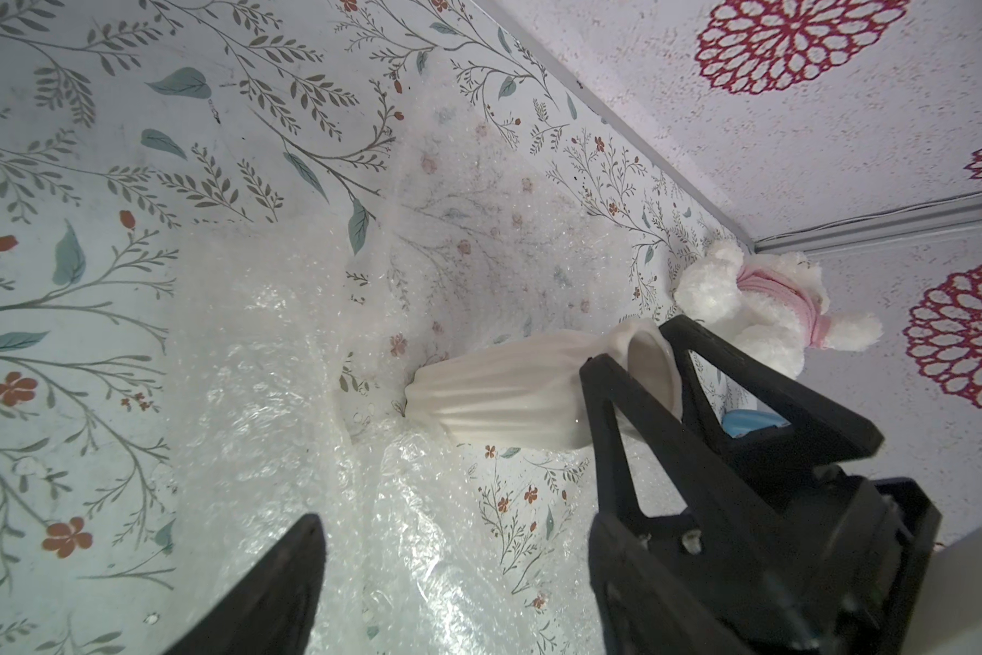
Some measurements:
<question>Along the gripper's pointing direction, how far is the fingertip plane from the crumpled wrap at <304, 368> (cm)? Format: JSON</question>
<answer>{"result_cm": 9.4}</answer>
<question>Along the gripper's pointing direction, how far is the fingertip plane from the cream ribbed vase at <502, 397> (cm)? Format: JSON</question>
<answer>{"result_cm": 9.8}</answer>
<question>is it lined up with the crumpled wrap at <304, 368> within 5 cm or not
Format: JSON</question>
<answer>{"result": false}</answer>
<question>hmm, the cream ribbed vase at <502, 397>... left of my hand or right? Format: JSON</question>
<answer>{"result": "right"}</answer>
